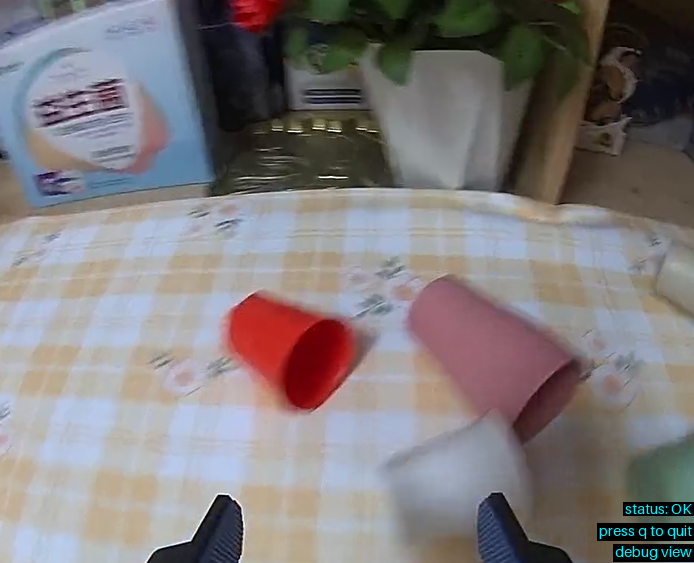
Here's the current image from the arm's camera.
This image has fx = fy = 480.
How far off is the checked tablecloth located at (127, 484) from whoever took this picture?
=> About 26.3cm.
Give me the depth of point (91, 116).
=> About 47.1cm.
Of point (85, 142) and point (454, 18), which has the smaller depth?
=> Point (454, 18).
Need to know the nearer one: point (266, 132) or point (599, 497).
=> Point (599, 497).
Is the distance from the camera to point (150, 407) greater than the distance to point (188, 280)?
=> No.
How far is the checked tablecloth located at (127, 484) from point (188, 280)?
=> About 18.1cm.
